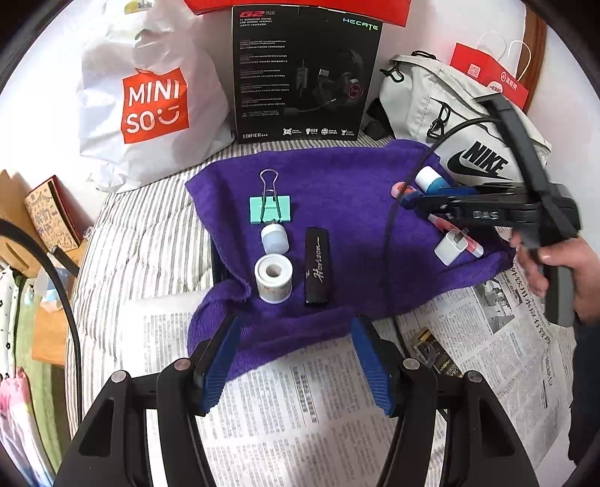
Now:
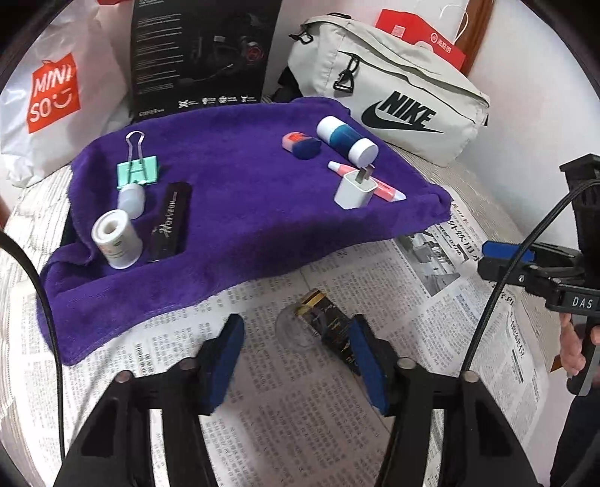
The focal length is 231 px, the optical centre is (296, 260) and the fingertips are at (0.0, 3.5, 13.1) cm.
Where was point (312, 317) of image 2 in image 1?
[423, 348]
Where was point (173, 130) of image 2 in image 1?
[293, 167]
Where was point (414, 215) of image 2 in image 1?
[490, 269]
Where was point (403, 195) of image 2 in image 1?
[482, 248]
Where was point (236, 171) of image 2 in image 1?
[357, 218]
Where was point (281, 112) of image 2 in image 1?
[384, 157]
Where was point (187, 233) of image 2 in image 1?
[333, 278]
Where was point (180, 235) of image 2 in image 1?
[330, 280]
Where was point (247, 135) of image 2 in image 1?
[358, 179]
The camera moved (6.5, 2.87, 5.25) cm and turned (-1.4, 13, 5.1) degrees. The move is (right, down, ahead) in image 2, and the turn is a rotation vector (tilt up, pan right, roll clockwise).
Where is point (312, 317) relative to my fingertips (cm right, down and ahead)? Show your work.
Same point in image 1: (423, 348)
Lens distortion: too large to triangulate
Estimated depth ≈ 13.5 cm
Right of the camera = (x - centre x) · depth / focal length = (312 - 296) · 13.5 / 231 = 0.9 cm
Down from the camera = (y - centre y) · depth / focal length = (317 - 260) · 13.5 / 231 = 3.3 cm
Offset = (right, down, depth) - fingertips = (0.9, 3.3, 13.5) - (0.0, 3.5, 13.1) = (0.9, -0.2, 0.4) cm
Would the fingertips close on that exact spot? yes
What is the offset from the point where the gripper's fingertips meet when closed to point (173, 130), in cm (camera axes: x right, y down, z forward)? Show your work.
Same point in image 1: (293, 167)
Lens distortion: too large to triangulate
Estimated depth ≈ 20.2 cm
Right of the camera ≈ -13.8 cm
Down from the camera ≈ -14.6 cm
Offset = (right, down, depth) - fingertips = (-13.8, -14.6, 20.2) - (0.0, 3.5, 13.1) = (-13.8, -18.1, 7.1) cm
Would the fingertips close on that exact spot? no
